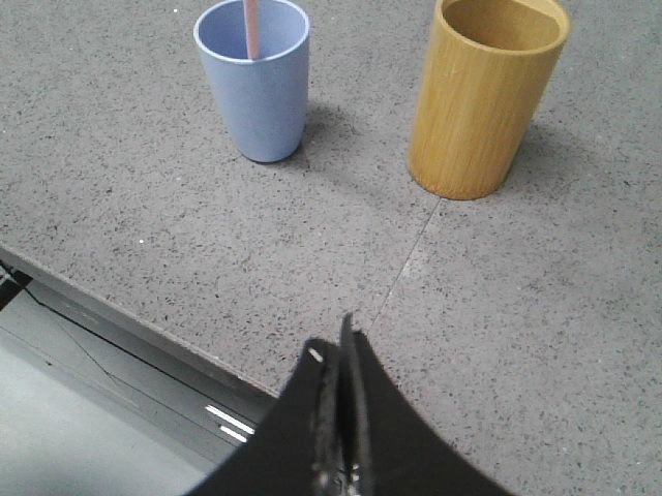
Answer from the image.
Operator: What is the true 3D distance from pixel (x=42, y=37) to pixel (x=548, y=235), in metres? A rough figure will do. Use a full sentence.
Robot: The vector from pixel (x=42, y=37) to pixel (x=548, y=235) has a length of 0.52 metres.
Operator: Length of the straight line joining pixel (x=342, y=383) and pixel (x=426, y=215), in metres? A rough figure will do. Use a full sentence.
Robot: The distance from pixel (x=342, y=383) to pixel (x=426, y=215) is 0.30 metres.
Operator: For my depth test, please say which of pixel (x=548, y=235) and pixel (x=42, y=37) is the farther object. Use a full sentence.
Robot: Looking at pixel (x=548, y=235) and pixel (x=42, y=37), the one further back is pixel (x=42, y=37).
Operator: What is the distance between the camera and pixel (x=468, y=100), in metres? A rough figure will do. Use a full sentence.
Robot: The distance from the camera to pixel (x=468, y=100) comes out to 0.32 metres.
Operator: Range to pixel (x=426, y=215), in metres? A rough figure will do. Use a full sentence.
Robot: Looking through the camera, pixel (x=426, y=215) is about 0.39 metres away.
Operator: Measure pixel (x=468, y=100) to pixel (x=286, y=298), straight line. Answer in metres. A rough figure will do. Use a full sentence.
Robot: The Euclidean distance from pixel (x=468, y=100) to pixel (x=286, y=298) measures 0.17 metres.
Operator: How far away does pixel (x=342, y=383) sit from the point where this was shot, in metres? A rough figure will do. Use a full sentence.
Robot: Measured from the camera, pixel (x=342, y=383) is 0.10 metres away.
